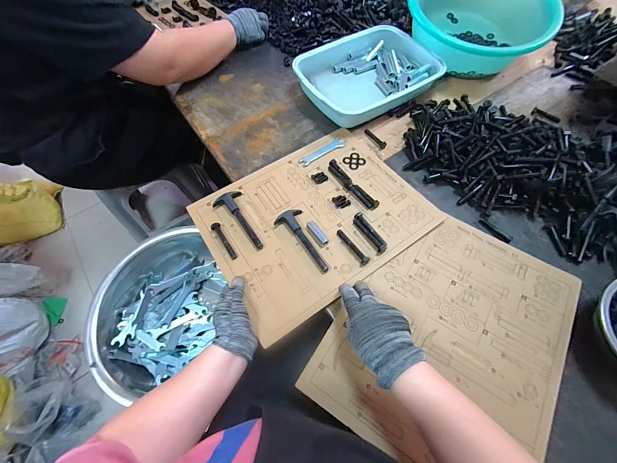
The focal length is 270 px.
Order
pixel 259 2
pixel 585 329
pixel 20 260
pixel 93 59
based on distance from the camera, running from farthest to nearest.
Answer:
pixel 20 260 → pixel 259 2 → pixel 93 59 → pixel 585 329

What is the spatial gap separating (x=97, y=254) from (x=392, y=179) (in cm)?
149.6

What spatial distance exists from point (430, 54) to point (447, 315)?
0.609 meters

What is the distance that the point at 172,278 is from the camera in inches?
25.25

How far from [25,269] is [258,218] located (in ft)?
4.039

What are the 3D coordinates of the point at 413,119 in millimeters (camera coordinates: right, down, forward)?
(243, -260, 619)

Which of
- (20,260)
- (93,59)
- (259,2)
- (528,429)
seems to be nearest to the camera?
(528,429)

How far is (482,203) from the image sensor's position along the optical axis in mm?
504

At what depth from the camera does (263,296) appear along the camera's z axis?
1.396 ft

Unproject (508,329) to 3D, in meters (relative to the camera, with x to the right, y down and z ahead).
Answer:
(0.302, 0.148, 0.403)

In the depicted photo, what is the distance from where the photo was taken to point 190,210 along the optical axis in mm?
505

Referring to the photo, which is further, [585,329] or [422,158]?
[422,158]

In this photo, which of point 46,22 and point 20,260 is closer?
point 46,22

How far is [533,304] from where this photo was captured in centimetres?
42.0

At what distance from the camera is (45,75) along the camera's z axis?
1.844ft

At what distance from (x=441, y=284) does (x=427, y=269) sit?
32 millimetres

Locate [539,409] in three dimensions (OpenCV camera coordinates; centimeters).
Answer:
(30.7, 23.6, 35.6)

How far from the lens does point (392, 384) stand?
0.298m

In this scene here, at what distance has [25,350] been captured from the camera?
1.051 meters

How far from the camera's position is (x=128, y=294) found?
0.631 metres

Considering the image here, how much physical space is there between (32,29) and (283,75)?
0.500m

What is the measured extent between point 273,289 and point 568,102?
0.845 meters

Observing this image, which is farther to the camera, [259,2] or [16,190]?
[16,190]
